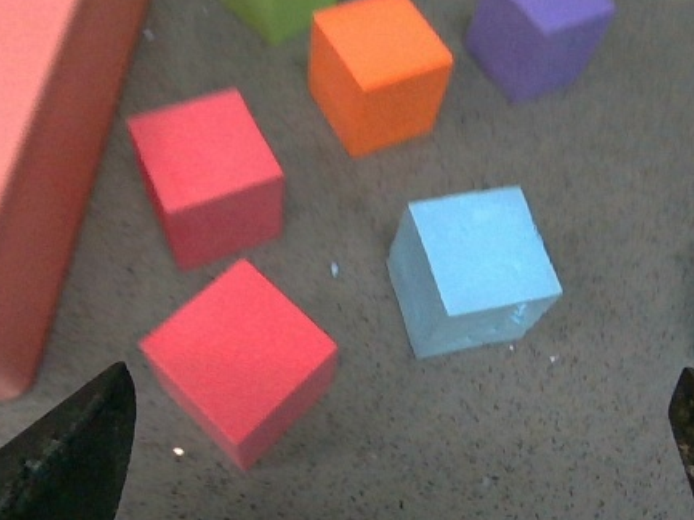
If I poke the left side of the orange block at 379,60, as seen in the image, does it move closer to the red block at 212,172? No
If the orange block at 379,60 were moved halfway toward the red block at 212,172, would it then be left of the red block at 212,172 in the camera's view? No
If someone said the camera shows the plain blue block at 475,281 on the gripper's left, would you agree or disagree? Disagree
